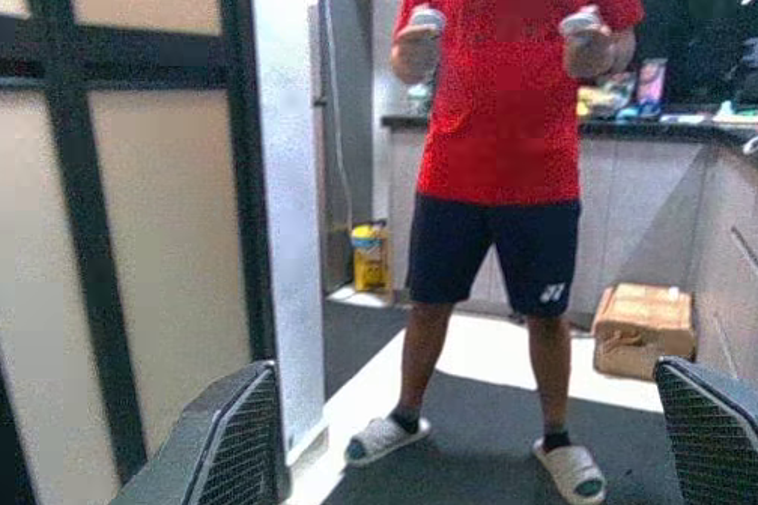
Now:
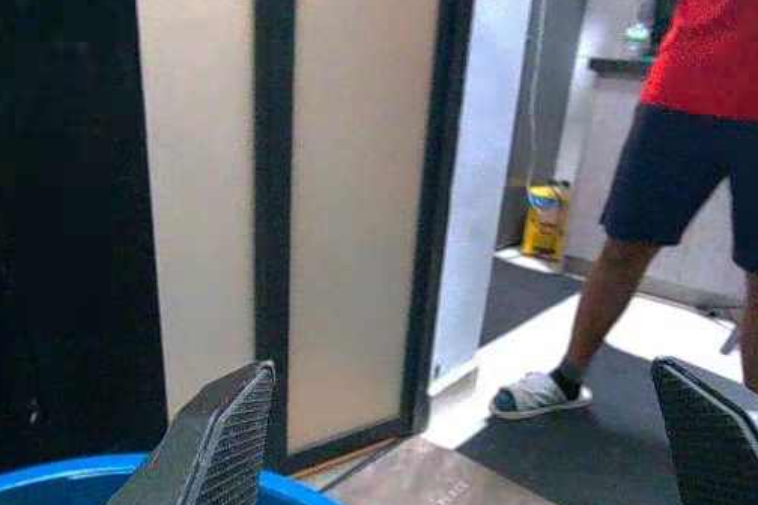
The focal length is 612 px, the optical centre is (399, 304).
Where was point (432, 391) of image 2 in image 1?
[289, 461]
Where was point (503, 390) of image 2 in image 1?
[353, 440]
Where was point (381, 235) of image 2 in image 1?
[217, 346]
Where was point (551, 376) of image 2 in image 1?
[390, 419]
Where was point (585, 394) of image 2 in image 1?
[424, 425]
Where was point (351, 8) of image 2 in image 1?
[153, 172]
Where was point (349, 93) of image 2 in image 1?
[165, 240]
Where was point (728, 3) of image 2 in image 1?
[465, 116]
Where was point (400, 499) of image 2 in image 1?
out of view
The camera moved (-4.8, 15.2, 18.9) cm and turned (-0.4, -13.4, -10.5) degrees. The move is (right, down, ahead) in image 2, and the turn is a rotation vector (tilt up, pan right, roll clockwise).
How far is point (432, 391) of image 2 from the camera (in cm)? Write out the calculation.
Same point in image 1: (289, 461)
Lens distortion: small
Without the rotation = (289, 461) rotated by (0.4, 13.4, 10.5) degrees = (407, 444)
Shift in y = 444 − 391 = 53 px
Pixels from centre = 444 − 304 = 140 px
Depth = (focal length × move down − pixels from centre × move ahead) ÷ shift = (612 × 15.2 − 140 × 18.9) ÷ 53 = (9302.4 − 2646) ÷ 53 = 6656.4 ÷ 53 = 125.6 cm
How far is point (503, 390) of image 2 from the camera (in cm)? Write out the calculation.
Same point in image 1: (353, 440)
Lens distortion: small
Without the rotation = (353, 440) rotated by (0.4, 13.4, 10.5) degrees = (472, 439)
Shift in y = 439 − 390 = 49 px
Pixels from centre = 439 − 304 = 135 px
Depth = (focal length × move down − pixels from centre × move ahead) ÷ shift = (612 × 15.2 − 135 × 18.9) ÷ 49 = (9302.4 − 2551.5) ÷ 49 = 6750.9 ÷ 49 = 137.8 cm
